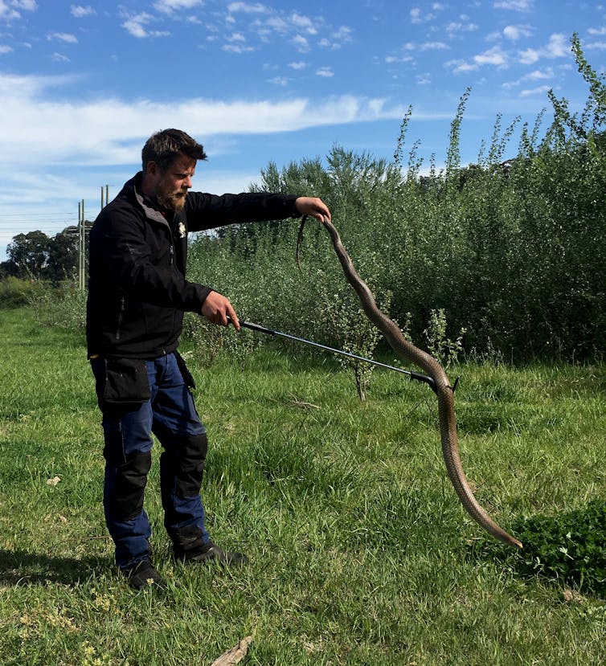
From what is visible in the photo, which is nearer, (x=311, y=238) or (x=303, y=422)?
(x=303, y=422)

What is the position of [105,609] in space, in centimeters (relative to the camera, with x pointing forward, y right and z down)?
(327, -97, 135)

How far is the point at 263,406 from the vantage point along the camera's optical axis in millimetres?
7566

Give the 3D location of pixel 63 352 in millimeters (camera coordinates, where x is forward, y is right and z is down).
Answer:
(14867, -5340, 429)

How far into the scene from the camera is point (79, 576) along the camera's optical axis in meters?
3.69

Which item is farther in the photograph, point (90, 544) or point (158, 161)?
point (90, 544)

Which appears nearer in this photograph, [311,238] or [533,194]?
[533,194]

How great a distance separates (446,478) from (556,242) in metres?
6.23

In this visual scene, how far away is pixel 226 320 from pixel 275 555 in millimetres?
1425

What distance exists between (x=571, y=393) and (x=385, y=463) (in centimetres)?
339

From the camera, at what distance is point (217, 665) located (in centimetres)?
277

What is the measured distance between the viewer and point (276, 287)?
1411 centimetres

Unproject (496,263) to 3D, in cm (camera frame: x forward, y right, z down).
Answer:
(1058, 306, -111)

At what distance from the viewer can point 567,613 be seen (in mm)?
3129

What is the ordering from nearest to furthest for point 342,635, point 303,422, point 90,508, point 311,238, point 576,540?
point 342,635
point 576,540
point 90,508
point 303,422
point 311,238

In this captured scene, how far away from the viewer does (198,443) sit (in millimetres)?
3729

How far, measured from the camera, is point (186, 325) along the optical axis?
14.1m

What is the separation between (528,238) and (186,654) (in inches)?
349

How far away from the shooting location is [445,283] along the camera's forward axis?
1119 cm

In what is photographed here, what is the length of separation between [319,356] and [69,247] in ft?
167

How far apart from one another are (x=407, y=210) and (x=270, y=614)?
31.1 feet

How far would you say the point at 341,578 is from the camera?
342cm

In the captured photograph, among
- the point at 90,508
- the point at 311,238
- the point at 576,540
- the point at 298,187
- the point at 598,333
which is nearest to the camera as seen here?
the point at 576,540
